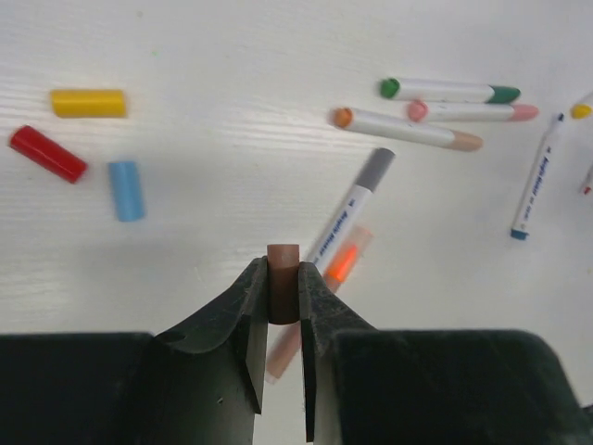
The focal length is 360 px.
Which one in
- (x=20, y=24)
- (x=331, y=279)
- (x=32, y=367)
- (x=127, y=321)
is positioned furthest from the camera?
(x=331, y=279)

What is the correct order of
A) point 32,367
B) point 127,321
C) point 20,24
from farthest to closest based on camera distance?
point 127,321, point 20,24, point 32,367

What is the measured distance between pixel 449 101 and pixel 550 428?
10.41 inches

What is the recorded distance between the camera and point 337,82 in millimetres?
223

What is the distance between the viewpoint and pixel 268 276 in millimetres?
132

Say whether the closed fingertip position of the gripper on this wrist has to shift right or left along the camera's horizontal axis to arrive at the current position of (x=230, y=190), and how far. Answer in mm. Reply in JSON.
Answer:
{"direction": "left", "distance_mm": 34}

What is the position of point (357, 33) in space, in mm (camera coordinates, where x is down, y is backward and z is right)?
(-119, -222, 36)

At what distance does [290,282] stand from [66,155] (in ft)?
0.409

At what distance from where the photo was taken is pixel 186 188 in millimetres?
199

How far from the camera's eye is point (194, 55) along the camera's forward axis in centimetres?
18.8

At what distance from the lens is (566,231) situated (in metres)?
0.344

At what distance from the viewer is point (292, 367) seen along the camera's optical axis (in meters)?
0.248

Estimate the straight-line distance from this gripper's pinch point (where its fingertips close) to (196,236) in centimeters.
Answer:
7.8

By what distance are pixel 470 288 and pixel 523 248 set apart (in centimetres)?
6.9

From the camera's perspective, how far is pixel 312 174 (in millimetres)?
228

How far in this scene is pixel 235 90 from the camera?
0.655 feet

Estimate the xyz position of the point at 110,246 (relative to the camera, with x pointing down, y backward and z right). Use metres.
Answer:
(0.010, -0.189, -0.099)

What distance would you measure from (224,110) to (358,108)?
0.086 m

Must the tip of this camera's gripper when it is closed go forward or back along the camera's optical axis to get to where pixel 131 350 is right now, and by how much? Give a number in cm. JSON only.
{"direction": "back", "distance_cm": 11.4}

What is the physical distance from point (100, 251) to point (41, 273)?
0.094 ft

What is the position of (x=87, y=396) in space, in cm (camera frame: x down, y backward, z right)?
(1.4, -3.0, -1.8)

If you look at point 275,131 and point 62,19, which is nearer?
point 62,19

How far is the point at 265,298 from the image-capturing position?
0.121 meters

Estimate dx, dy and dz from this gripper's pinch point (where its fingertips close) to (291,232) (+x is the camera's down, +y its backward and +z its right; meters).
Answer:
(-0.013, -0.080, 0.001)

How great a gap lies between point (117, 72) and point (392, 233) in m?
0.195

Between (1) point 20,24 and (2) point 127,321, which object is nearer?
(1) point 20,24

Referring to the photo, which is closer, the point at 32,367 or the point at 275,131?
the point at 32,367
